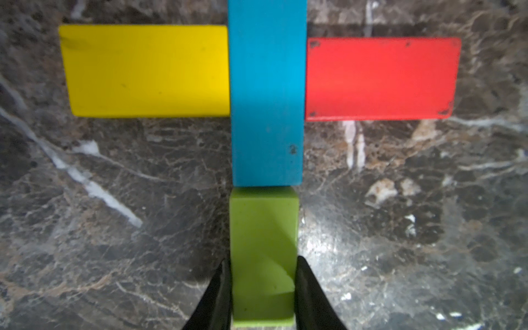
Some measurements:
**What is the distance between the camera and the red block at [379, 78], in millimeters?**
72 mm

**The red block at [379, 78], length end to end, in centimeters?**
6.0 cm

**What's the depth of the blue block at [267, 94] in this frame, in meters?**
0.071 m

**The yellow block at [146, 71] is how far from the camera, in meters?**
0.069 m

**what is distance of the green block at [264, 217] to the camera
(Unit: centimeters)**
8.1 cm

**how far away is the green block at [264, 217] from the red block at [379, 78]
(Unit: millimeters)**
70 mm

